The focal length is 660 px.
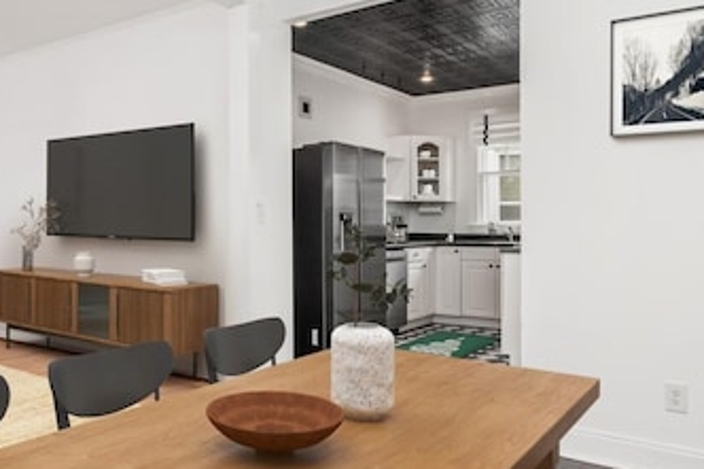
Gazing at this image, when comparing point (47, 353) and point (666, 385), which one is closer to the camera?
point (666, 385)

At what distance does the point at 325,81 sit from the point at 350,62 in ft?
1.10

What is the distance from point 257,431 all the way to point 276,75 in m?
3.43

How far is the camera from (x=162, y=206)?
5.00 metres

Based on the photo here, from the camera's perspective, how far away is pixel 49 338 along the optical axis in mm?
5765

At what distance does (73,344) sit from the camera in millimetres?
5697

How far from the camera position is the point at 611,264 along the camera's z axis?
321cm

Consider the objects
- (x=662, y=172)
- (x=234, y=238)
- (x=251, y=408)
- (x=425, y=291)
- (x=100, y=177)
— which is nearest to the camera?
(x=251, y=408)

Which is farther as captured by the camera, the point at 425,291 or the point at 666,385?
the point at 425,291

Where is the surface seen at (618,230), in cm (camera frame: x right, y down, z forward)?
(124, -2, 319)

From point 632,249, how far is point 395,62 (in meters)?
3.94

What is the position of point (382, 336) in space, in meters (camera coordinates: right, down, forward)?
(0.07, 0.23, 1.53)

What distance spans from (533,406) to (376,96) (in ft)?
20.6

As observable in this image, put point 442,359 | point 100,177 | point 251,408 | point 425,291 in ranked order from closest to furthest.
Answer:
1. point 251,408
2. point 442,359
3. point 100,177
4. point 425,291

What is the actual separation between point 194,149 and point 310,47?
1743 millimetres

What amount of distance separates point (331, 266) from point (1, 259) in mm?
3518

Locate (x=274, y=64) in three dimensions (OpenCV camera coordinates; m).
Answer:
(-0.52, -1.13, 4.31)

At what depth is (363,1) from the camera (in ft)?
13.0

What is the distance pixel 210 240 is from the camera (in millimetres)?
4886

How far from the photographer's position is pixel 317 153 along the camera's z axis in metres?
5.27

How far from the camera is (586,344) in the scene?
10.7ft

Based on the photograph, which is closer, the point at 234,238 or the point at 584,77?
the point at 584,77

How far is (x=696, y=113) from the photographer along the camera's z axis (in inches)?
117
